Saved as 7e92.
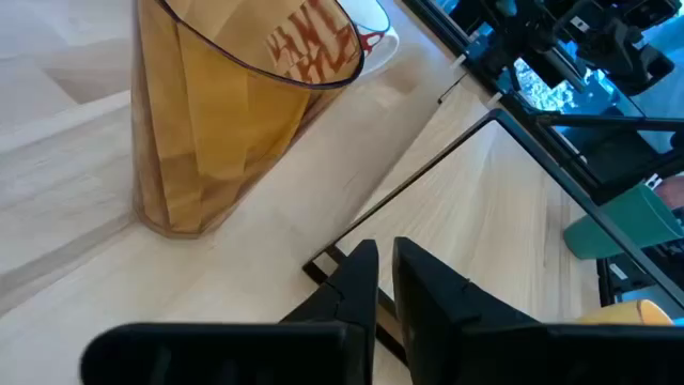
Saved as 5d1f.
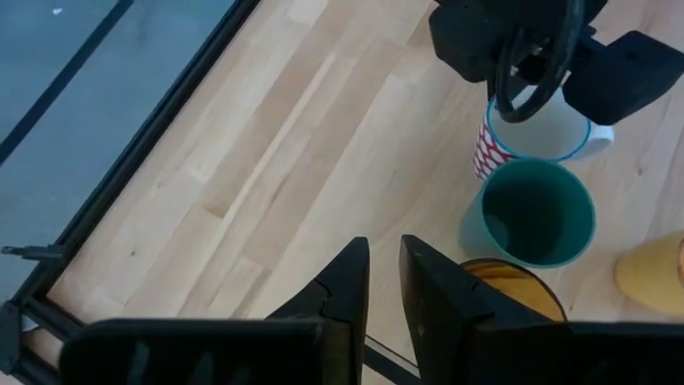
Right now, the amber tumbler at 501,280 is 17.7 centimeters from the gripper tips.
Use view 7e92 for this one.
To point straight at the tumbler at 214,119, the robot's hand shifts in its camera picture up.
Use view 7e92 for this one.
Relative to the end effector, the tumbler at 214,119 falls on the left.
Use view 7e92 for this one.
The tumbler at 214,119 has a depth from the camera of 13.2 centimeters.
